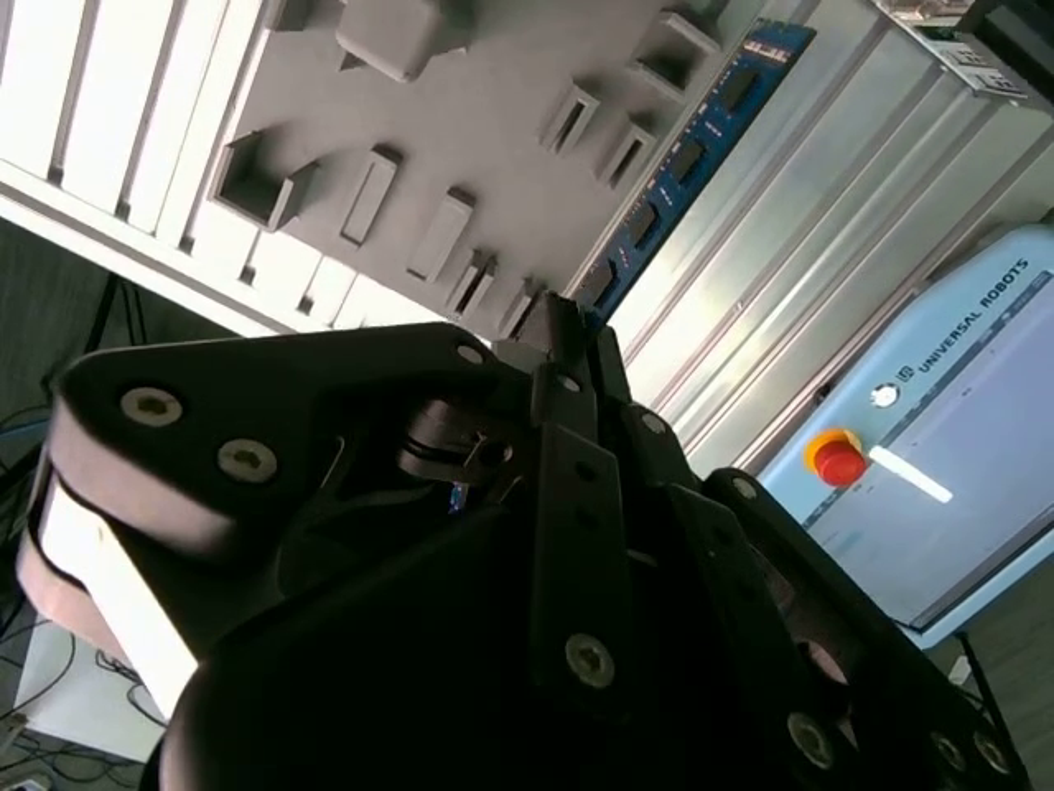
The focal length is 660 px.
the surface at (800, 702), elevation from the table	340 mm.
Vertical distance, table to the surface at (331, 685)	350 mm.
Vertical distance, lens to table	386 mm.
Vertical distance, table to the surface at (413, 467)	298 mm.
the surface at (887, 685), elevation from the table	329 mm.
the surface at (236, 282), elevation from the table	0 mm.
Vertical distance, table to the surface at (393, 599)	338 mm.
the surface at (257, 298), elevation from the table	0 mm.
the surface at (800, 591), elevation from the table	310 mm.
